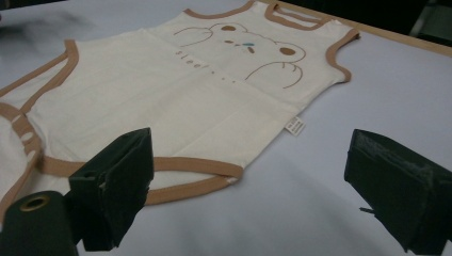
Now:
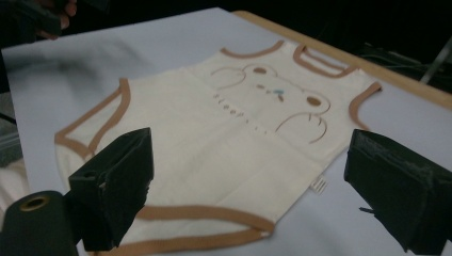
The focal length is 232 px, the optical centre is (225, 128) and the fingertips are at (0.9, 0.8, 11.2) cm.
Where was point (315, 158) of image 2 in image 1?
[290, 101]
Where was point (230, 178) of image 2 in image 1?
[191, 128]
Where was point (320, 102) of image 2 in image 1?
[294, 52]
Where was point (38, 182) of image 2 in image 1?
out of view
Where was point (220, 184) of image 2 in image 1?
[178, 134]
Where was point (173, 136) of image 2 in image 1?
[125, 91]
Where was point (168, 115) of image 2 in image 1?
[122, 73]
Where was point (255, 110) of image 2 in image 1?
[222, 62]
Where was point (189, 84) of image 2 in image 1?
[147, 44]
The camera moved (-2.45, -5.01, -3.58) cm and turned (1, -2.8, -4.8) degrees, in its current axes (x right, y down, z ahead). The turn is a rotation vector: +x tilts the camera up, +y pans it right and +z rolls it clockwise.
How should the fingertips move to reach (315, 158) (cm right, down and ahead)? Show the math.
In image 1: (290, 101)
Lens distortion: small
Without the rotation = (290, 101) rotated by (-1, 2.8, 4.8) degrees = (304, 111)
Parallax in y = 111 − 158 = -47 px
Pixels from centre = 111 − 128 = -17 px
Depth = (focal length × move down − pixels from centre × move ahead) / parallax = (232 × (-5.01) − (-17) × (-3.58)) / (-47) = (-1162.32 − 60.86) / (-47) = -1223.18 / (-47) = 26.0 cm
Right of the camera = (x − centre x) × depth / focal length = (315 − 225) × 26.0 / 232 = 10.1 cm
Down from the camera = (y − centre y) × depth / focal length = (158 − 128) × 26.0 / 232 = 3.4 cm
Offset = (right, down, depth) − fingertips = (10.1, 3.4, 26.0) − (0.9, 0.8, 11.2) = (9.2, 2.6, 14.8) cm
Would the fingertips close on that exact spot? no
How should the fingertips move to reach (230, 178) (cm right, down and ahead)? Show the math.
In image 1: (191, 128)
Lens distortion: small
Without the rotation = (191, 128) rotated by (-1, 2.8, 4.8) degrees = (202, 130)
Parallax in y = 130 − 178 = -48 px
Pixels from centre = 130 − 128 = 2 px
Depth = (focal length × move down − pixels from centre × move ahead) / parallax = (232 × (-5.01) − 2 × (-3.58)) / (-48) = (-1162.32 − (-7.16)) / (-48) = -1155.16 / (-48) = 24.1 cm
Right of the camera = (x − centre x) × depth / focal length = (230 − 225) × 24.1 / 232 = 0.5 cm
Down from the camera = (y − centre y) × depth / focal length = (178 − 128) × 24.1 / 232 = 5.2 cm
Offset = (right, down, depth) − fingertips = (0.5, 5.2, 24.1) − (0.9, 0.8, 11.2) = (-0.4, 4.4, 12.9) cm
Would the fingertips close on that exact spot? no
